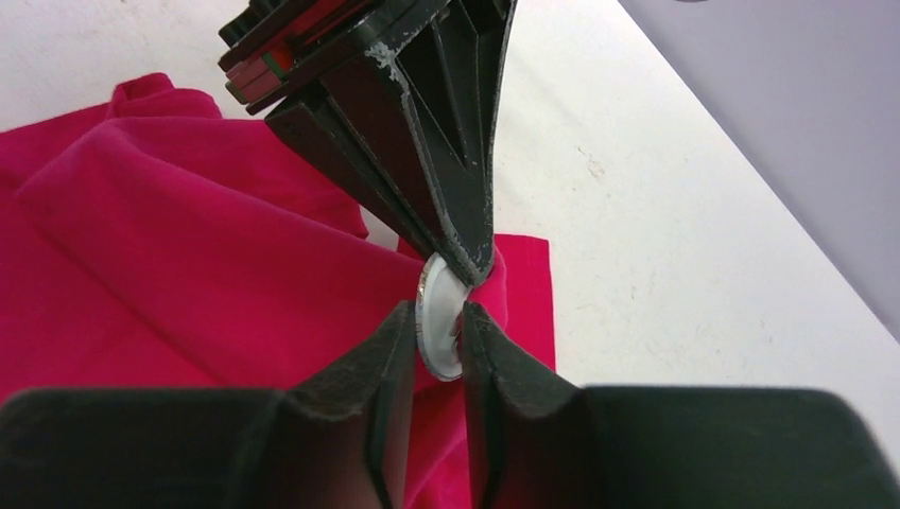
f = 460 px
- Is the brooch left or right of the gripper, and by how much in centimetres?
- Left 0.1 centimetres
